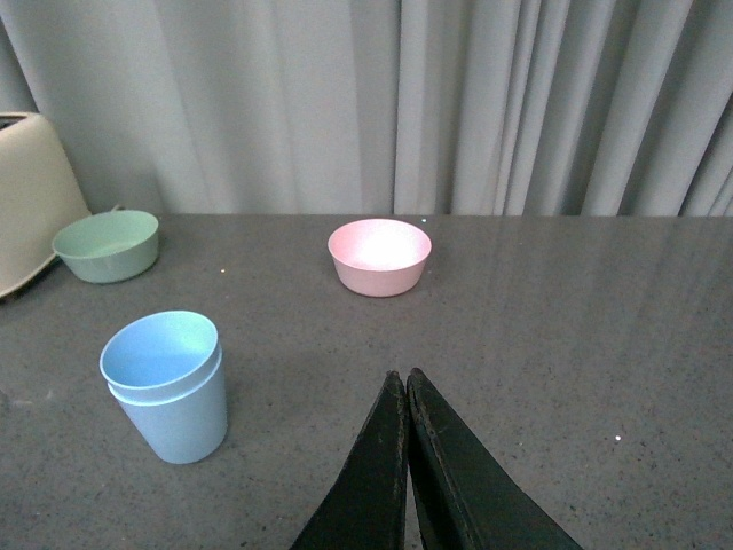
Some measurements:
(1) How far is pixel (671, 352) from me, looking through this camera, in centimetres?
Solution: 45.0
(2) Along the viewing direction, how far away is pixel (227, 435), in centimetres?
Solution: 36.4
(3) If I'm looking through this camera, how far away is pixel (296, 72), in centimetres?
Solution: 59.6
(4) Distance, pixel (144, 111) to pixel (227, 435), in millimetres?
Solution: 488
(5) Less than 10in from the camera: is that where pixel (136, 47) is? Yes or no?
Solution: No
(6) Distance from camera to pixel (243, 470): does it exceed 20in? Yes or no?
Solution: No
